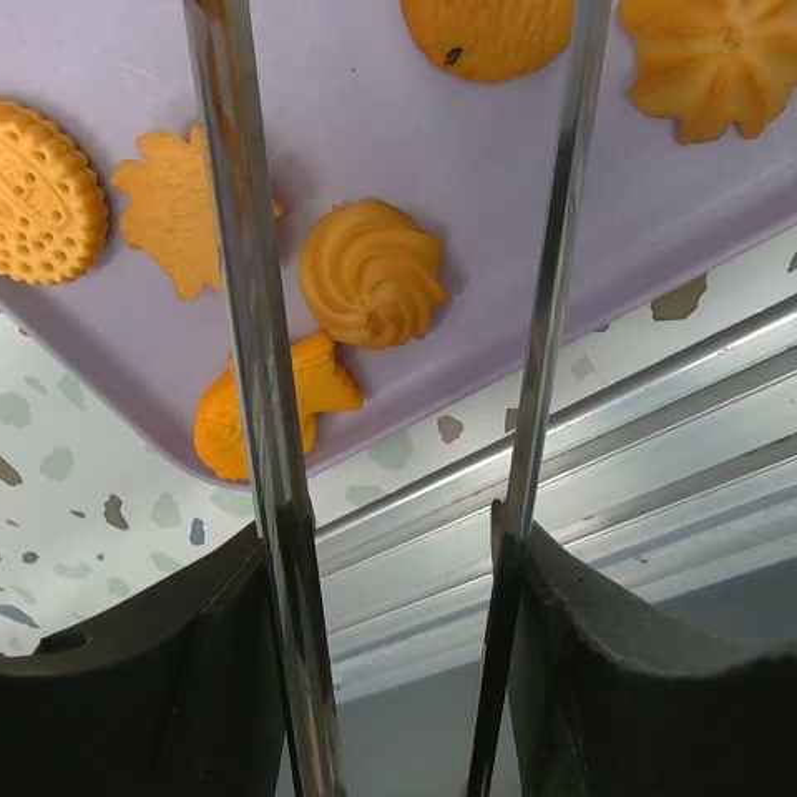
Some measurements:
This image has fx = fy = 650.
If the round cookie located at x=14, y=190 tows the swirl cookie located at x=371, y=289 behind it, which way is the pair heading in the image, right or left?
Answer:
left
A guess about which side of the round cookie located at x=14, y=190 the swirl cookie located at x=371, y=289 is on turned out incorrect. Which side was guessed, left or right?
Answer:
left
